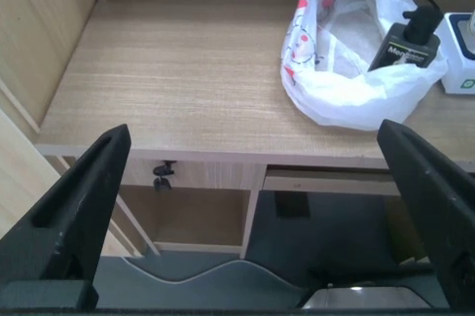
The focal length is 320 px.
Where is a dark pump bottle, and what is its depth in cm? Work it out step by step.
Position in the image: (410, 45)
Edges: (388, 32), (435, 55)
Size in the image = sqrt((435 - 388)^2 + (55 - 32)^2) = 52 px
Real size ≈ 6.4 cm
Depth = focal length * real size / size in the image = 320 * 6.4 / 52 = 39.4 cm
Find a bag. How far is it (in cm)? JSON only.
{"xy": [355, 0], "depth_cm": 58.9}
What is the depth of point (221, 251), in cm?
104.7
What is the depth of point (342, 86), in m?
0.41
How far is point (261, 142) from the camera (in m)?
0.44
